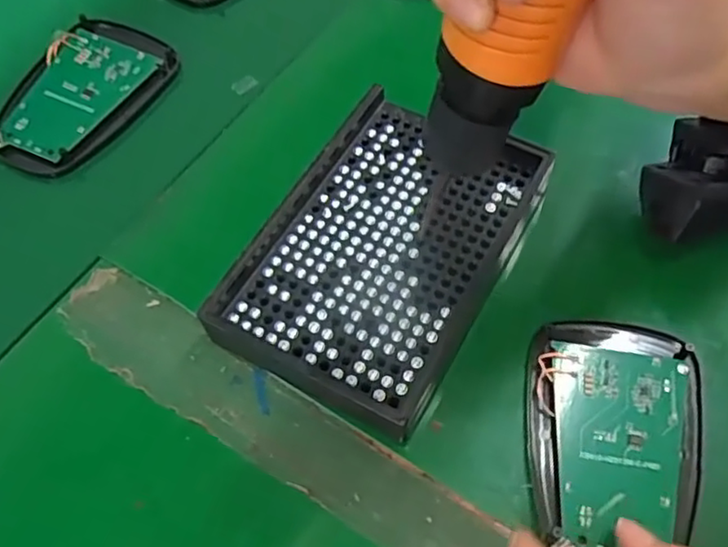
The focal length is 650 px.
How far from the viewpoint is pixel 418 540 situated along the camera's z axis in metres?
0.225

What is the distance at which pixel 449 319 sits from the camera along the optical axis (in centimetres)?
25.2

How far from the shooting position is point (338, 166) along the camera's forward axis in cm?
29.4

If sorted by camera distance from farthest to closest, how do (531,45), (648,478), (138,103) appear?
(138,103), (648,478), (531,45)

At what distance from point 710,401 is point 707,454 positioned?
0.023 metres

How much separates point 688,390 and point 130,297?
23.0 cm

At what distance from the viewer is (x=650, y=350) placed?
25.0 centimetres

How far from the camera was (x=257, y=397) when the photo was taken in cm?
25.9

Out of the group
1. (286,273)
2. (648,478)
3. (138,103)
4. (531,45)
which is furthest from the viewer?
(138,103)

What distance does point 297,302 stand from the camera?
0.261 metres

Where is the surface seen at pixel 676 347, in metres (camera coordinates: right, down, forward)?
(0.124, 0.029, 0.251)

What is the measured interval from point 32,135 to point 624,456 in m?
0.303

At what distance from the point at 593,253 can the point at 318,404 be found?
14.3 centimetres

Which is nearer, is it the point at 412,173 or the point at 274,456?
the point at 274,456

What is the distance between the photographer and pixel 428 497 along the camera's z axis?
233 millimetres

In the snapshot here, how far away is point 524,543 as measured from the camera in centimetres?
20.2

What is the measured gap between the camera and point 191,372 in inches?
10.45

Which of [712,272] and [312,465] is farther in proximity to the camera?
[712,272]

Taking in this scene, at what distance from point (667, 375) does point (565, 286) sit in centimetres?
6.7

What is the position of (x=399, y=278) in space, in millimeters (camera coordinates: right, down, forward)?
(15, 2, 262)

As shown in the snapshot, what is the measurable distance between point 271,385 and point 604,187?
172mm

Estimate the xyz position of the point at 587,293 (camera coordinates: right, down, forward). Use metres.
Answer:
(0.103, 0.009, 0.293)

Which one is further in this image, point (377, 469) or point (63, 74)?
point (63, 74)
